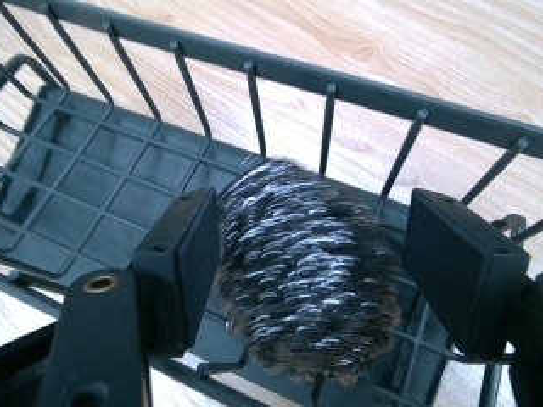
Of the spot at (x=380, y=167) and the spot at (x=511, y=26), the one farther from the camera is the spot at (x=511, y=26).
distance from the spot at (x=450, y=233) to the spot at (x=165, y=44) is roughly 11 centimetres
The distance from the camera to the spot at (x=165, y=44) comes out to 12 centimetres.
Going straight from the spot at (x=267, y=111) to the spot at (x=316, y=161) covers 5 centimetres.
The z-distance from the camera to the spot at (x=70, y=178) is 18 centimetres.
